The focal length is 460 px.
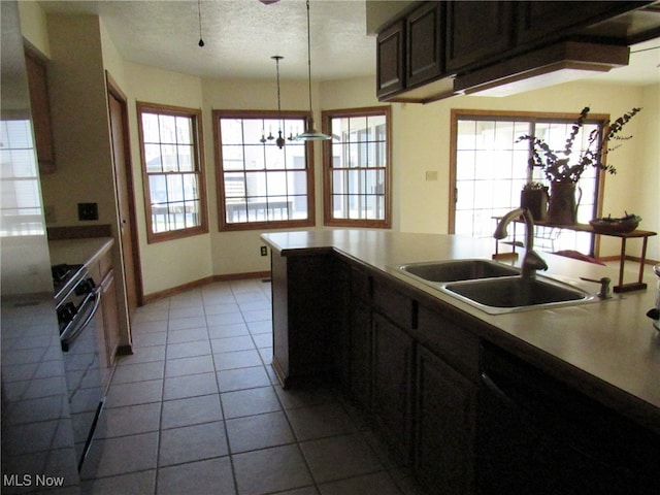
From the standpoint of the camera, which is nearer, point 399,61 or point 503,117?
point 399,61

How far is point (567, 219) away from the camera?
70.5 inches

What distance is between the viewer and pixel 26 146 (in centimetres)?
85

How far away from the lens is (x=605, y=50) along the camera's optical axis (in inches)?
63.4

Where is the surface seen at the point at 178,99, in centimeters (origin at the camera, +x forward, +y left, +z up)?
(527, 174, 170)

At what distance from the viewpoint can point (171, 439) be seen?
2334 millimetres

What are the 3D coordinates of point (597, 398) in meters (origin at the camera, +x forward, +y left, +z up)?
(0.94, -0.55, -0.31)

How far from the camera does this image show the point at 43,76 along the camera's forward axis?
3080 millimetres

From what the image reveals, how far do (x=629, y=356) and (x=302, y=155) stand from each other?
5.33 metres

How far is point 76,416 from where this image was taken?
1.85 meters

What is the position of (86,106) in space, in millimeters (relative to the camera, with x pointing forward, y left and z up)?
(3225, 1719, 992)

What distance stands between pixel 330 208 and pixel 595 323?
16.3 ft

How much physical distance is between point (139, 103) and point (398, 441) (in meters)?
4.31

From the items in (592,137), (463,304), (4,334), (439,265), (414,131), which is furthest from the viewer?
(414,131)

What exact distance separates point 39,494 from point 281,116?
215 inches

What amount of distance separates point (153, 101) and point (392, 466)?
174 inches

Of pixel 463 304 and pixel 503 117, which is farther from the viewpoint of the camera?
pixel 503 117

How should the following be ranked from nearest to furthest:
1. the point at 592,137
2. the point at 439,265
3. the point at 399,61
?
the point at 592,137 < the point at 439,265 < the point at 399,61

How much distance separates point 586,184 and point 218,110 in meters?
5.39

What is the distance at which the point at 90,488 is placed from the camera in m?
1.96

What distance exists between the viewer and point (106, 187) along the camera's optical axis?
3322 mm

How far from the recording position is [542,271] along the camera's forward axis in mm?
1853
